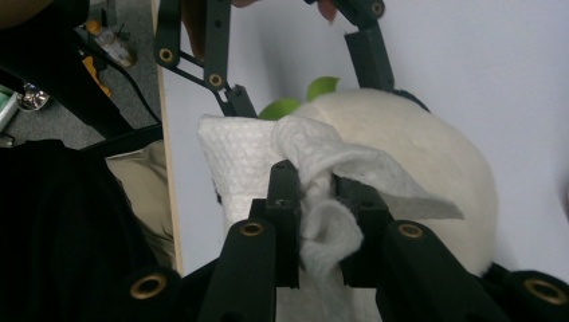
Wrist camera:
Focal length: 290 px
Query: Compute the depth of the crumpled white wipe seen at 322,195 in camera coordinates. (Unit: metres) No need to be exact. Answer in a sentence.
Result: Looking through the camera, the crumpled white wipe seen at 322,195 is about 0.09 m away.
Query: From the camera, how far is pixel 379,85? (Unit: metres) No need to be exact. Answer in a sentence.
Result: Looking through the camera, pixel 379,85 is about 0.16 m away.
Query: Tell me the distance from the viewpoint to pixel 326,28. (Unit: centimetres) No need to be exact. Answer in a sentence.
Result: The distance from the camera to pixel 326,28 is 28 cm.
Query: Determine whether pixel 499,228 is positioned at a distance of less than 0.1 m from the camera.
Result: no
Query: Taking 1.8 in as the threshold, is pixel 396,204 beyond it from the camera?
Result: yes
